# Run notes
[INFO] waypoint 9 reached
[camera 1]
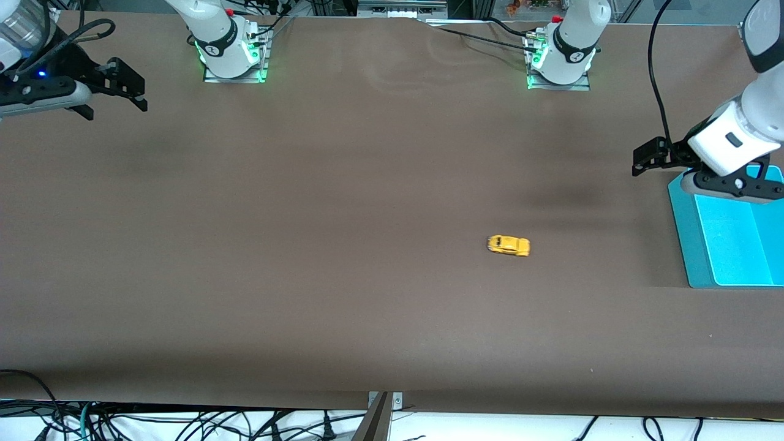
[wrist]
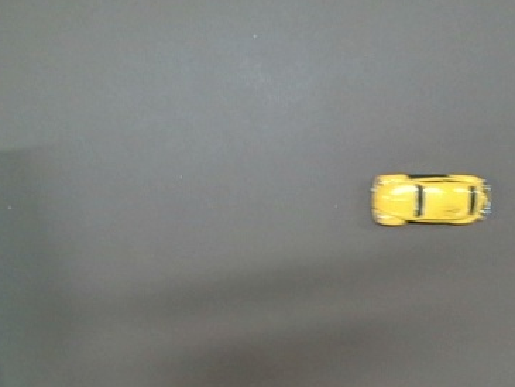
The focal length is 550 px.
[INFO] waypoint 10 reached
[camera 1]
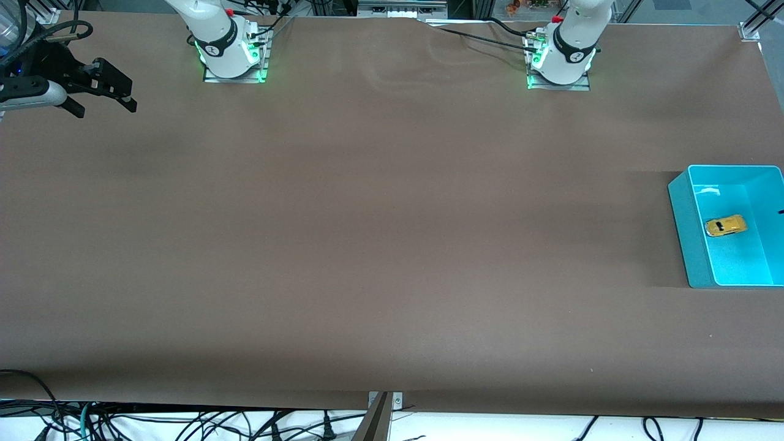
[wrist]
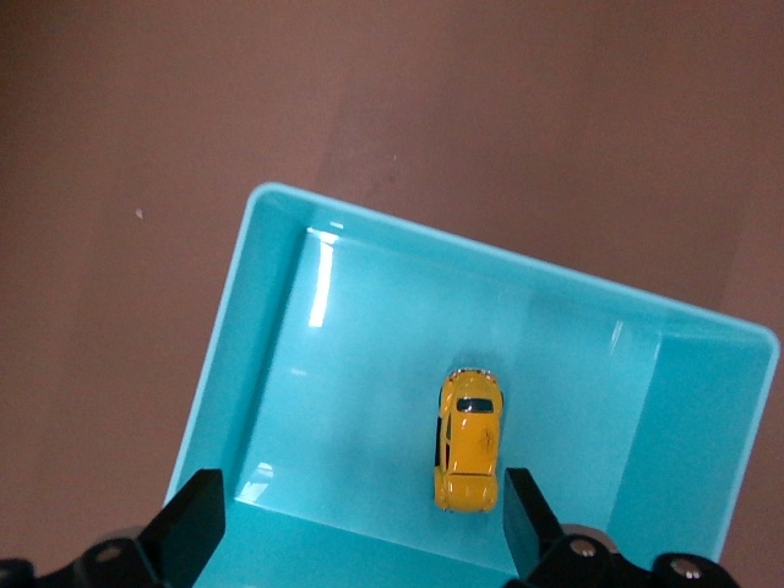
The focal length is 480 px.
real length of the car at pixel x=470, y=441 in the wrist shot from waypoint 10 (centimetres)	10
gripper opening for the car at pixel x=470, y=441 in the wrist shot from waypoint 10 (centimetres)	4
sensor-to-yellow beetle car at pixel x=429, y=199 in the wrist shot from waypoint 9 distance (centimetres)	49
